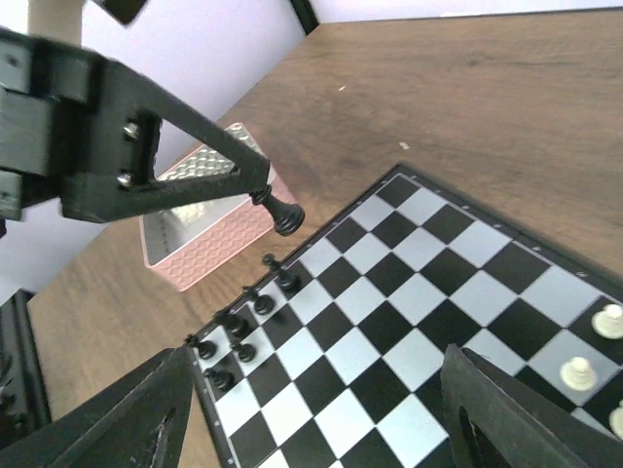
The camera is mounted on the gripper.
Query: Which one is more distant from the lens: point [241, 369] or point [293, 444]?
Result: point [241, 369]
Query: Which one is more distant from the lens: point [520, 259] or point [603, 425]?
Result: point [520, 259]
Query: Which one is more distant from the lens: point [332, 97] or point [109, 332]?
Result: point [332, 97]
Query: Depth to point [559, 108], please. In cm, please. Just the number.
Result: 34.8
Query: Distance of point [241, 369] relative to point [332, 97], in cm? Just the number.
Result: 39.1
